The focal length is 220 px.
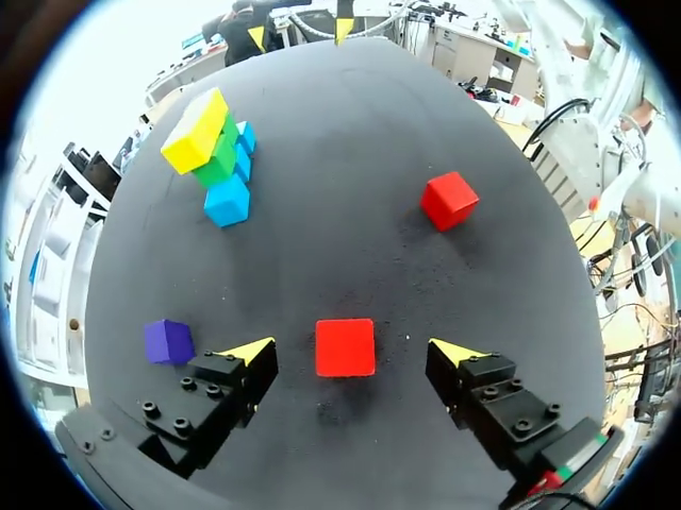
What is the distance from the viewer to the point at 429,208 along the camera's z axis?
0.163 meters

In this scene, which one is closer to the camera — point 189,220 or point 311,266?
point 311,266

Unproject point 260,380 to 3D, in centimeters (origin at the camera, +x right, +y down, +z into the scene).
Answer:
(-4.1, 5.5, 8.4)

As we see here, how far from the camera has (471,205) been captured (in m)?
0.142

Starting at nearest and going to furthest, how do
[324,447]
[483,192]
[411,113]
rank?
1. [324,447]
2. [483,192]
3. [411,113]

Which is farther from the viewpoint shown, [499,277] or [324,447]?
[499,277]

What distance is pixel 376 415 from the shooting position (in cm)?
11.6

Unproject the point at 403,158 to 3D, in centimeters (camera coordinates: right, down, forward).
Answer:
(5.1, -9.7, 19.6)

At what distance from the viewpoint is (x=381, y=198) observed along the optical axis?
0.585ft

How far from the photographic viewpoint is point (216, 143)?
138 mm

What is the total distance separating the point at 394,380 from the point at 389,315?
0.044 metres

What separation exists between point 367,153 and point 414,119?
93mm

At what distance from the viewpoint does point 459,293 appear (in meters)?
0.144

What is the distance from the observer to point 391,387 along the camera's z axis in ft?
0.405

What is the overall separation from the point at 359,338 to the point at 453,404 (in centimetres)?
5.7

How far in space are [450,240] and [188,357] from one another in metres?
0.222

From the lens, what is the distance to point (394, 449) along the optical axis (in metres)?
0.105
